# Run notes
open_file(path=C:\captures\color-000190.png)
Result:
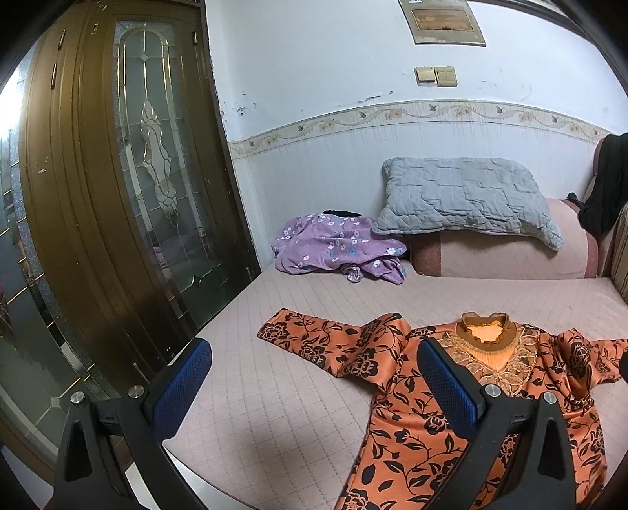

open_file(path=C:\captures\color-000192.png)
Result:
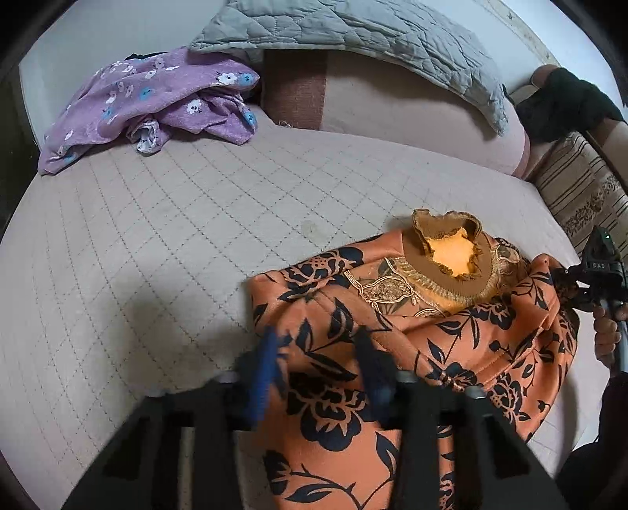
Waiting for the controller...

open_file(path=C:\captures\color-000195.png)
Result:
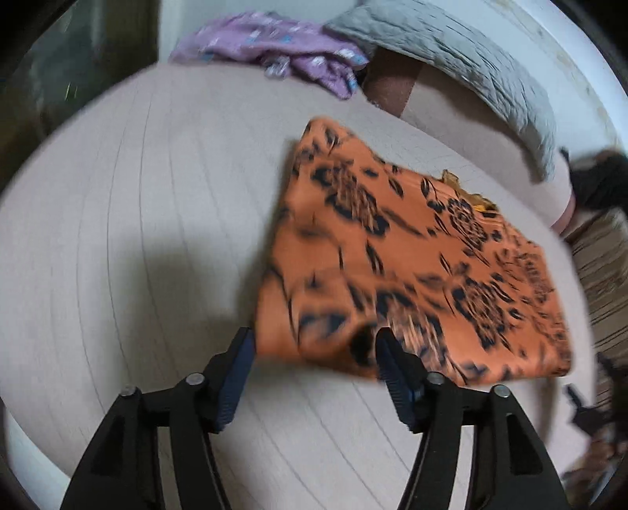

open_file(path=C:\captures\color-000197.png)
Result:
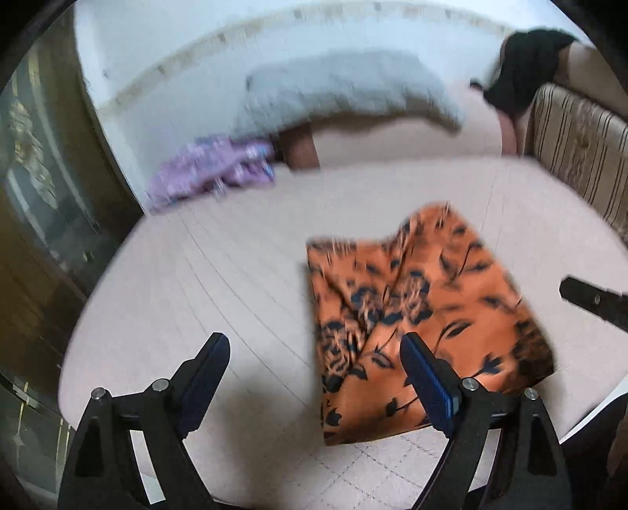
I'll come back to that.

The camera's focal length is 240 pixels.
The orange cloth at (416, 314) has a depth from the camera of 7.2 in.
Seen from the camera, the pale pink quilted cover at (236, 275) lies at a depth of 14.2 in.
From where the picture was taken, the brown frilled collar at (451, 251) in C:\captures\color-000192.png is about 9.4 in away.
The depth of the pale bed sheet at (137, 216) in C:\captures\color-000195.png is 6.4 in.
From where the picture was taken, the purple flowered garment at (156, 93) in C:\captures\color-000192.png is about 7.7 in away.
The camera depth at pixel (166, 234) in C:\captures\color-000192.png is 7.7 in.
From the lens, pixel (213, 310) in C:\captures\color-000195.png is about 5.8 in away.
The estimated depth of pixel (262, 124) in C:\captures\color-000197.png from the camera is 20.6 in.
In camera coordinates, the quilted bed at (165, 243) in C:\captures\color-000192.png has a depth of 7.5 in.
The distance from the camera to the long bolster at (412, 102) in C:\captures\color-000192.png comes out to 13.6 in.
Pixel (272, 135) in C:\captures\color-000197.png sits 25.5 in from the camera.
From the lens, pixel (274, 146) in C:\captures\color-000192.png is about 11.9 in away.
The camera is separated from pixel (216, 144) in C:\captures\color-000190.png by 40.4 in.
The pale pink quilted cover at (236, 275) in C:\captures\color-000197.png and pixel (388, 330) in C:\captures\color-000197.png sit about 10.3 in from each other.
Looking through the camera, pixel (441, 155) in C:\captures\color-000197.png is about 22.5 in away.
